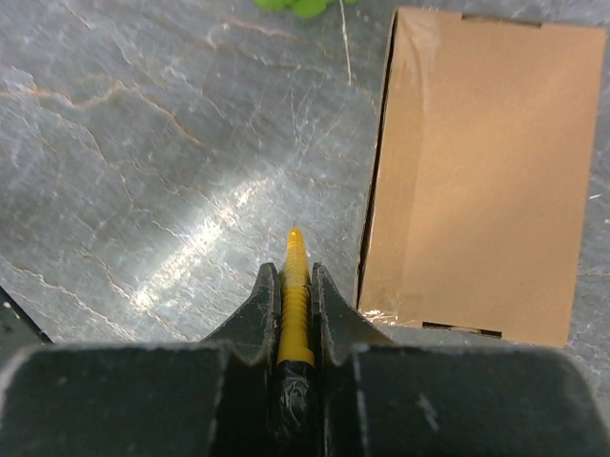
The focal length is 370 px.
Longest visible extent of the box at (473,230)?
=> Around 19.4 centimetres.
